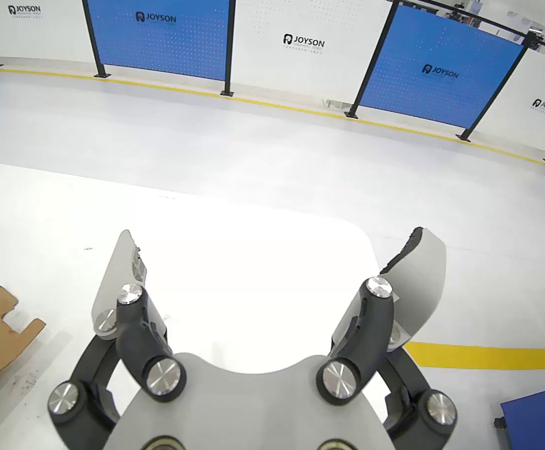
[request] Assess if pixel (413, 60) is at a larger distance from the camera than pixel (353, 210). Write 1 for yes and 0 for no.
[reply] 1
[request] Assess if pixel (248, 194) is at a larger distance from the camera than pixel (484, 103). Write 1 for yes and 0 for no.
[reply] 0
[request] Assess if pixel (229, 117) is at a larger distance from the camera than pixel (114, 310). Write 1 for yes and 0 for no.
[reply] 1
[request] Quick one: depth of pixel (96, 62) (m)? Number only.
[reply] 2.23
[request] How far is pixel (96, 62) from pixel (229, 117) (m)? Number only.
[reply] 1.53
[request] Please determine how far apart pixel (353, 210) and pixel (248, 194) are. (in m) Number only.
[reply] 0.69
